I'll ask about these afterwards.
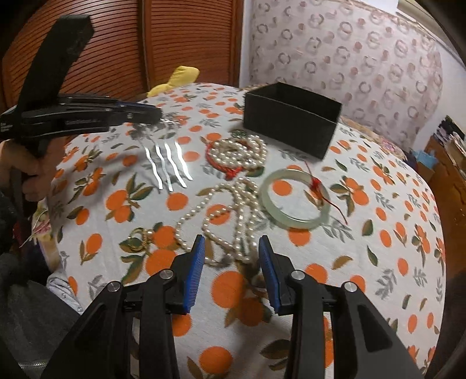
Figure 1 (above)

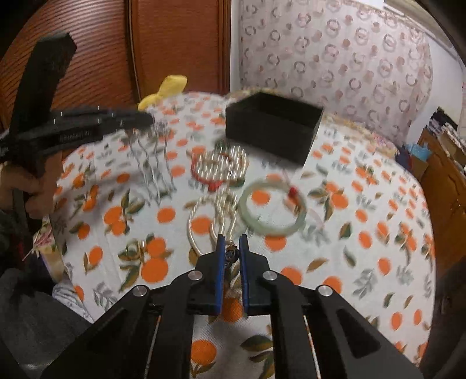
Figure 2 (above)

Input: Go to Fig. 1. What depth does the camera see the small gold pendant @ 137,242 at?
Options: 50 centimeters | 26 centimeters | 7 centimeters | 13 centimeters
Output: 13 centimeters
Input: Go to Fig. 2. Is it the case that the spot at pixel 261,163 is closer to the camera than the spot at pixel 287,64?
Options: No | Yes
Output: Yes
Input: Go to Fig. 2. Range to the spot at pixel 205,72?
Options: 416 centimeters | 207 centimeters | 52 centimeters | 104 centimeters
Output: 104 centimeters
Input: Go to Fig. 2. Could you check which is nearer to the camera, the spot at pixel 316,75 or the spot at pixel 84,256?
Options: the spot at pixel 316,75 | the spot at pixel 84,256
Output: the spot at pixel 84,256
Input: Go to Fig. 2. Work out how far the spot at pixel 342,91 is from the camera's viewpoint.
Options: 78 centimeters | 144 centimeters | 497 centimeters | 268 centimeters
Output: 144 centimeters
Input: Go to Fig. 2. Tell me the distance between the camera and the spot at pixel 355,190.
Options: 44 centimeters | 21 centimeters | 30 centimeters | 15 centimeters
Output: 21 centimeters
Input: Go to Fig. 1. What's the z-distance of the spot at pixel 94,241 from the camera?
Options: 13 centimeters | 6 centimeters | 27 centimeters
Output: 13 centimeters
